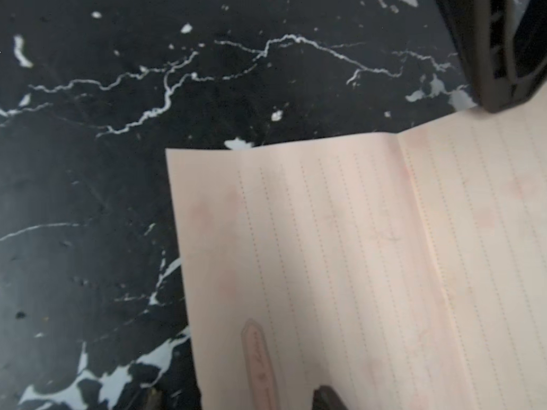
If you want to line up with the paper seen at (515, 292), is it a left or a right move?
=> right
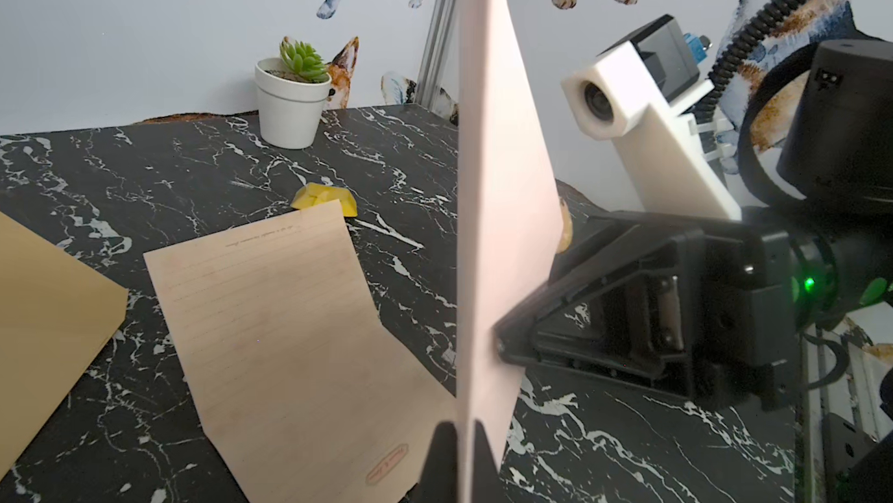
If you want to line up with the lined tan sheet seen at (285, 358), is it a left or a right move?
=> left
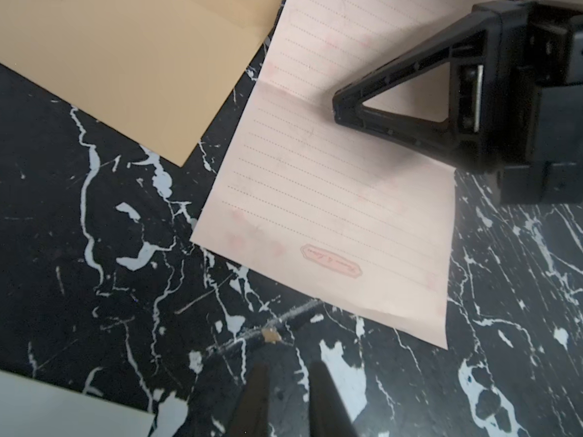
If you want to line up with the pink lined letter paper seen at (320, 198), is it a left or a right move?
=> right
